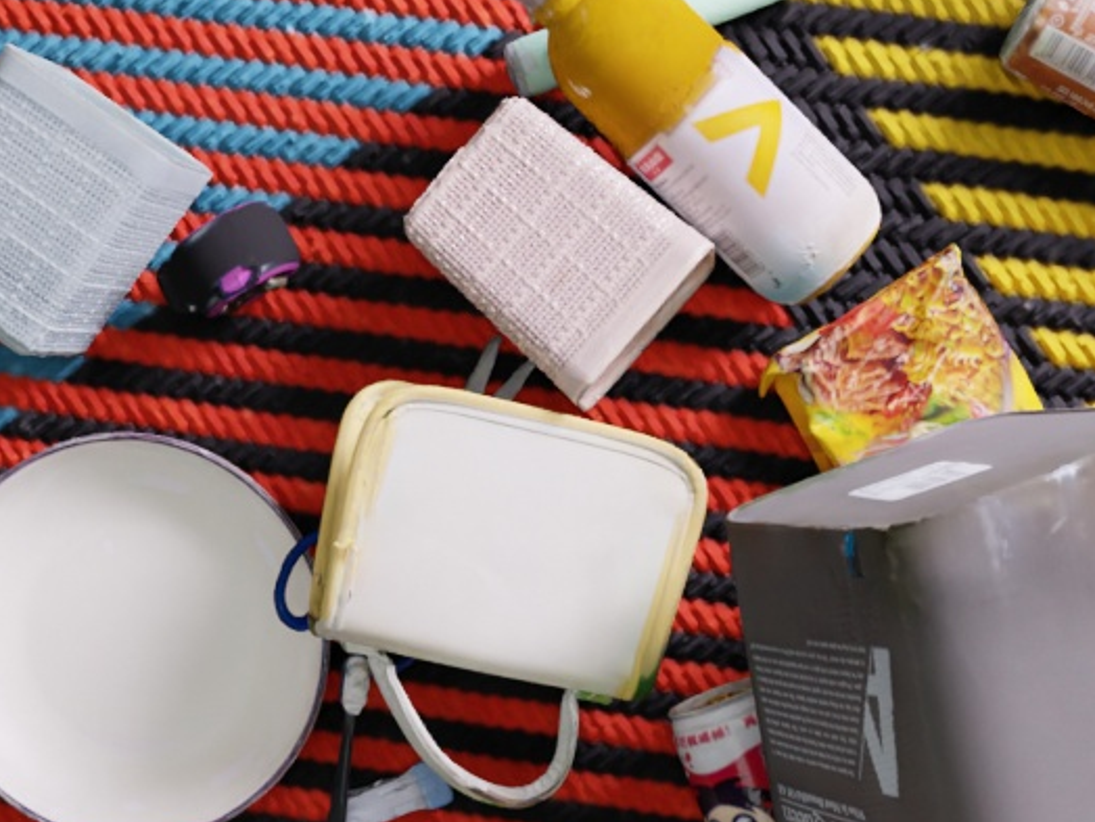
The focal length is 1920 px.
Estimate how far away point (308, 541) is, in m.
0.88
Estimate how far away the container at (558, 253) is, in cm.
85.3
